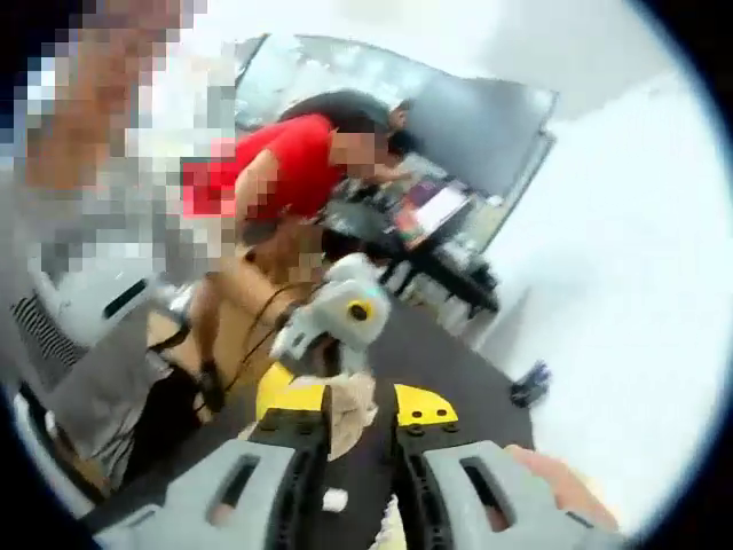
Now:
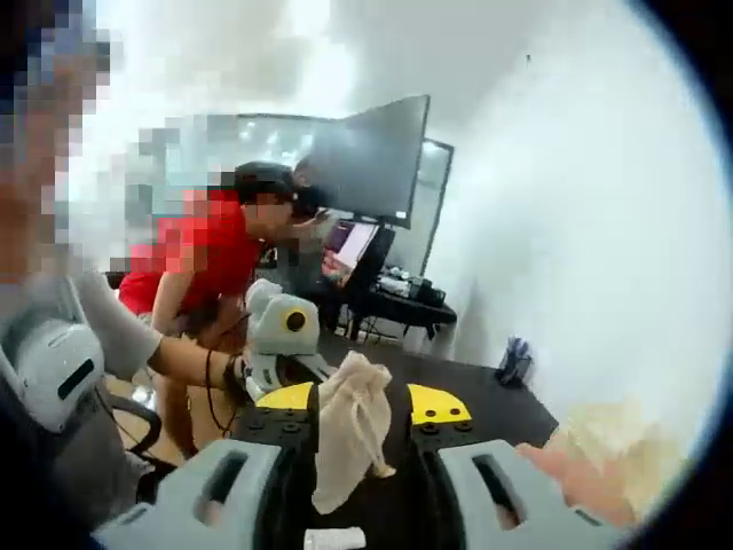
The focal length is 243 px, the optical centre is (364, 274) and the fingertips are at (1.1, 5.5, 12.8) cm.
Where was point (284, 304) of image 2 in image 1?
[358, 292]
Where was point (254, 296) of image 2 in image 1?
[336, 269]
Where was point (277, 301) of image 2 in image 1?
[353, 287]
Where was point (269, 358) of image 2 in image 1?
[315, 328]
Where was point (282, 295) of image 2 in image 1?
[359, 279]
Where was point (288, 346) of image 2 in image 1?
[341, 331]
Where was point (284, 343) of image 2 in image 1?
[340, 326]
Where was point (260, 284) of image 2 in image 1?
[344, 262]
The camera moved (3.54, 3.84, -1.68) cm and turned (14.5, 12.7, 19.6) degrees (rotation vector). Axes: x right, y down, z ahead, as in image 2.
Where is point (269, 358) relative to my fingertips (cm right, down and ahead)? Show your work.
In image 1: (315, 328)
Lens distortion: too large to triangulate
Depth by eye: about 23.2 cm
Right of the camera: about -10.0 cm
Down from the camera: about 8.9 cm
Offset = (right, down, depth) - fingertips = (-10.0, 8.9, 23.2) - (1.1, 5.5, 12.8) = (-11.1, 3.4, 10.4) cm
Is that point where the fingertips would close? no
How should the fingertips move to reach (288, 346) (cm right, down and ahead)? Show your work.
In image 1: (341, 331)
Lens distortion: too large to triangulate
Depth by eye: about 24.8 cm
Right of the camera: about -8.4 cm
Down from the camera: about 7.9 cm
Offset = (right, down, depth) - fingertips = (-8.4, 7.9, 24.8) - (1.1, 5.5, 12.8) = (-9.5, 2.4, 12.0) cm
Is that point where the fingertips would close? no
